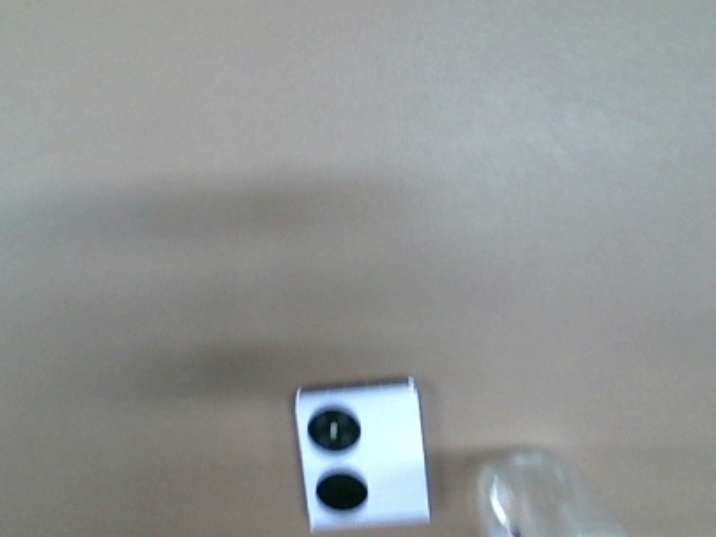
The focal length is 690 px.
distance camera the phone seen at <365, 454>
Approximately 0.400 metres.
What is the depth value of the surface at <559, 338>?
Close to 0.398 metres.
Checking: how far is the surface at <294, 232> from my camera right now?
0.398 metres.
